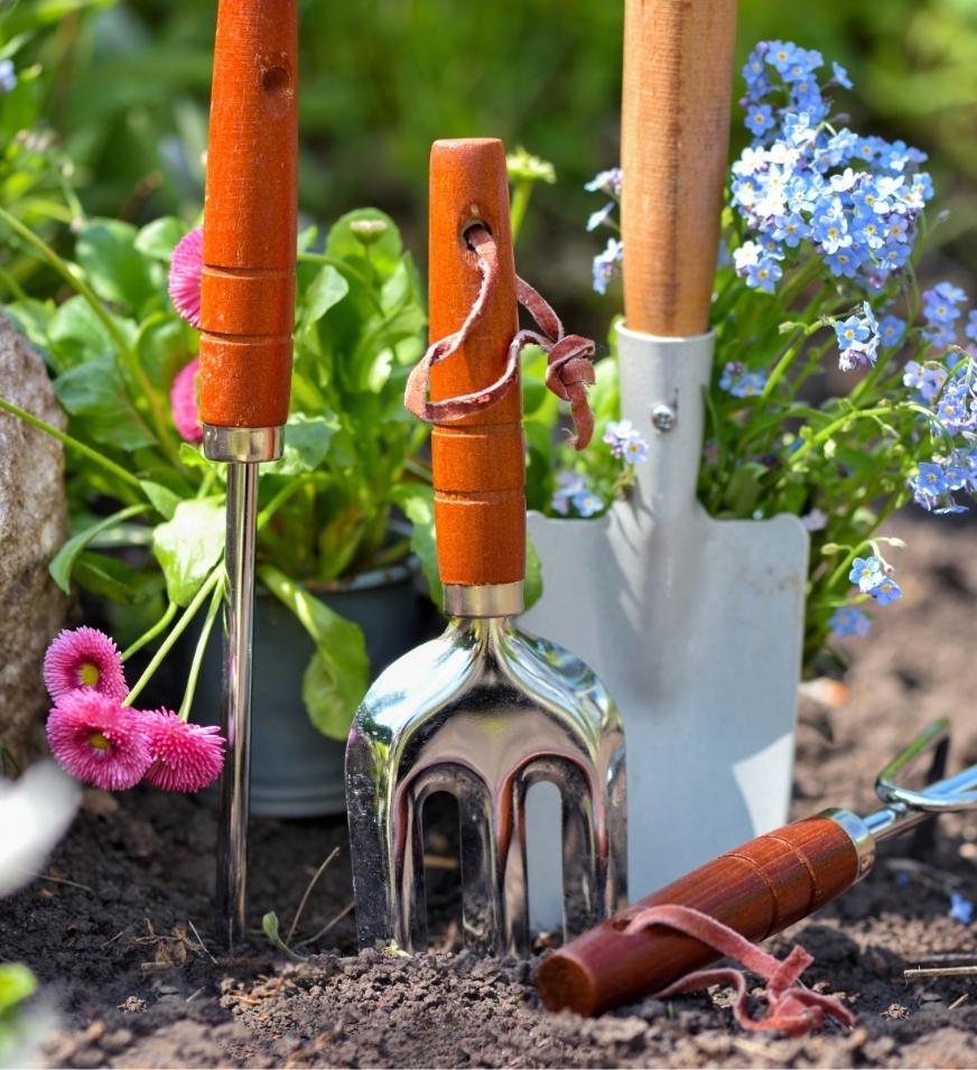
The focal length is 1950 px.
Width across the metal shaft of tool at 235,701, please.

0.8 centimetres

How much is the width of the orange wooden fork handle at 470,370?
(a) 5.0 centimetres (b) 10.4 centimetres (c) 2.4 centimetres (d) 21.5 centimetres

(c) 2.4 centimetres

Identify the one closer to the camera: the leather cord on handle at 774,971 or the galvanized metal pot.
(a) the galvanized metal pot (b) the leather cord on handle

(b) the leather cord on handle

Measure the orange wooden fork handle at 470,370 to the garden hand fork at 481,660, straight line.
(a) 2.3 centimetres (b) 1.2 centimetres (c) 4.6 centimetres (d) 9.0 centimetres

(d) 9.0 centimetres

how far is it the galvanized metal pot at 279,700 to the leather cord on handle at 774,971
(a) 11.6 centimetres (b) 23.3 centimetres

(b) 23.3 centimetres

